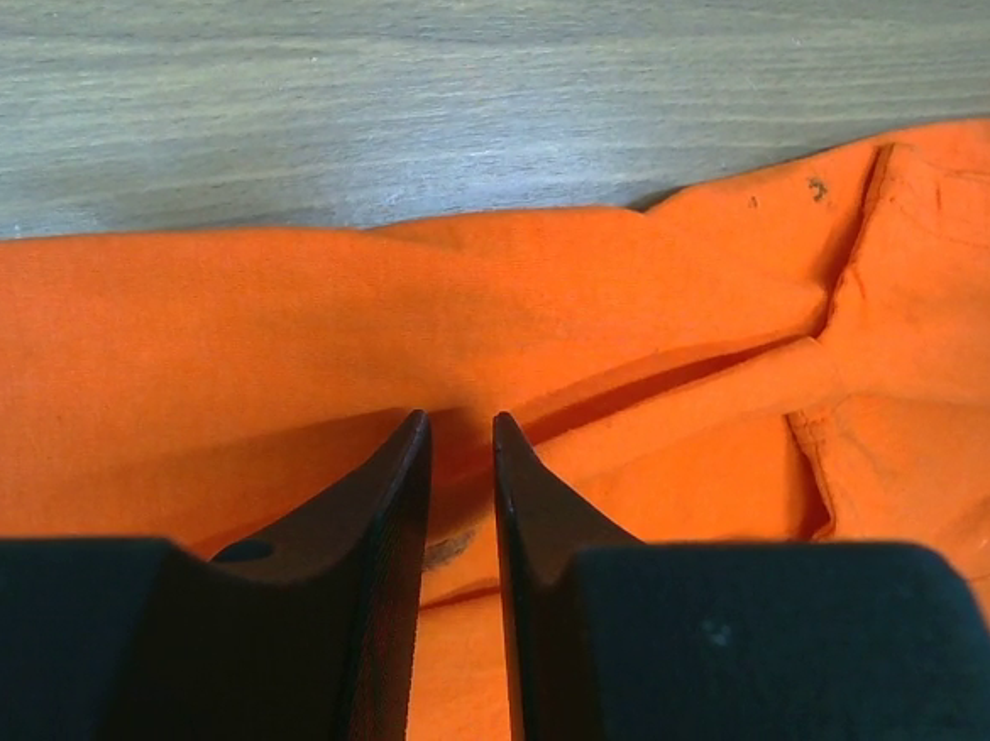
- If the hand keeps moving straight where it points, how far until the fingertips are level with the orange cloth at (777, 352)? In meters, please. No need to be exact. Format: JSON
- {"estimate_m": 0.04}
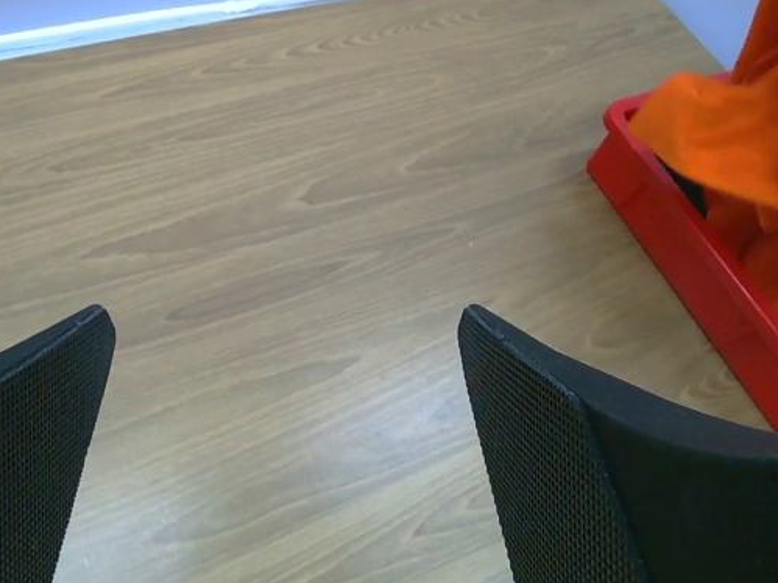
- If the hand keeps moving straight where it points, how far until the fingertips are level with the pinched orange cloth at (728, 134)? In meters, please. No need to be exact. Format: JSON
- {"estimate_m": 0.26}
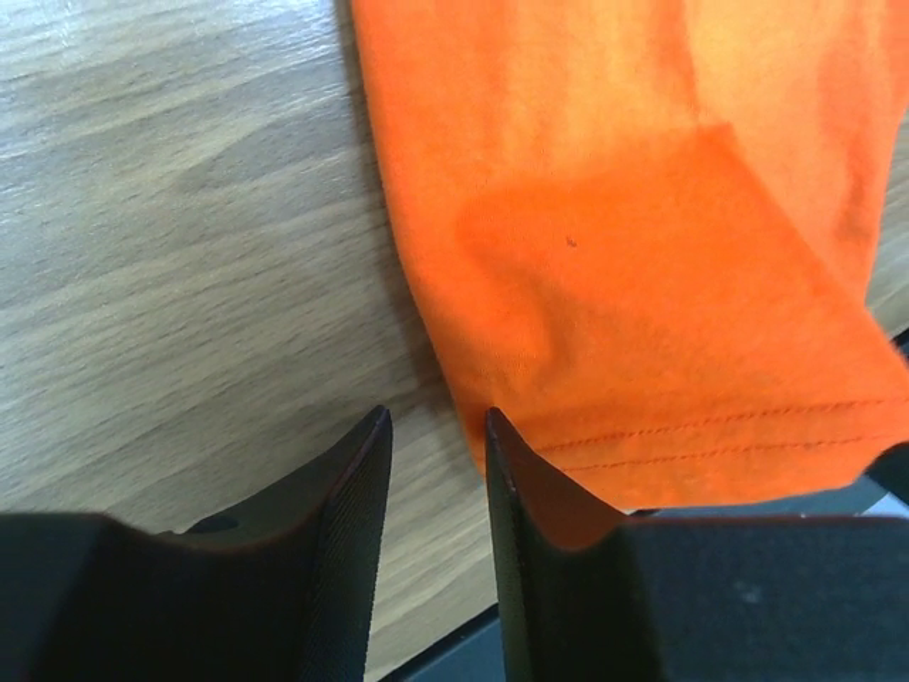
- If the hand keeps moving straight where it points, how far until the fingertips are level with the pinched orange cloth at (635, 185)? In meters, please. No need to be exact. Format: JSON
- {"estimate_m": 0.05}
